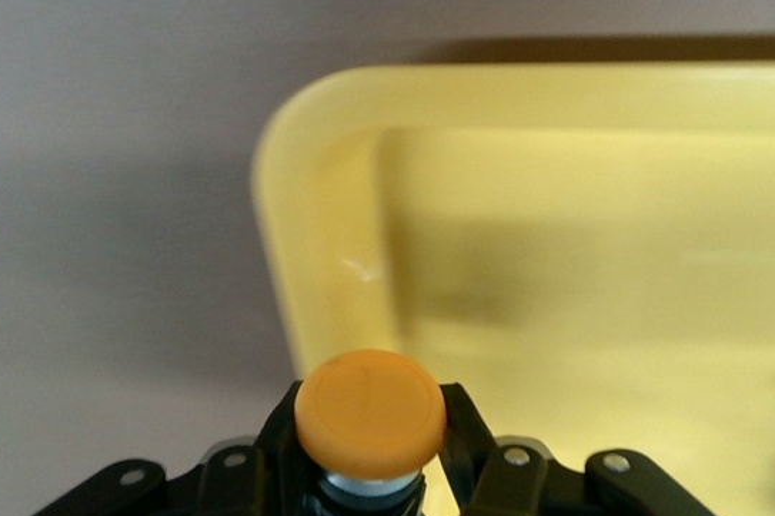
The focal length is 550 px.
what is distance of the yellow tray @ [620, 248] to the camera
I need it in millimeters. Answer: roughly 168 millimeters
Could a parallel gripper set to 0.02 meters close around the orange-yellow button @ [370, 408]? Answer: no
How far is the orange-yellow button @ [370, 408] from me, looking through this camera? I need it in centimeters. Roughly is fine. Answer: roughly 14 centimeters
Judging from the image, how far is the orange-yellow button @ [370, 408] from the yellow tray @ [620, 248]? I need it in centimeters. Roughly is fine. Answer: roughly 9 centimeters
